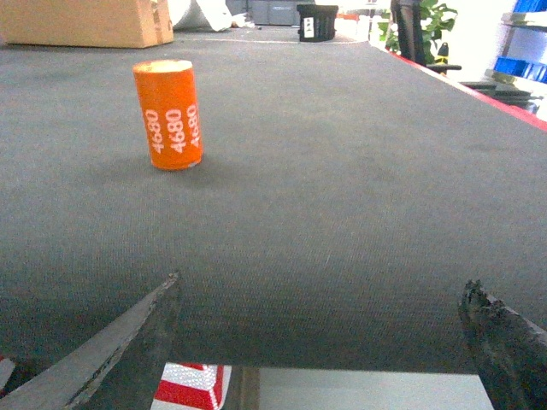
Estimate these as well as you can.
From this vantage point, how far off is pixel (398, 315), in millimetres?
196 mm.
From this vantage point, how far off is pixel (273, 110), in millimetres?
464 mm.
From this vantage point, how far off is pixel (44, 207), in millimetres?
241 mm.
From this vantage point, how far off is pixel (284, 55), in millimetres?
975 mm.
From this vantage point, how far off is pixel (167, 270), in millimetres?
194 mm.
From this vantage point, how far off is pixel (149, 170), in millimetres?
293 mm.
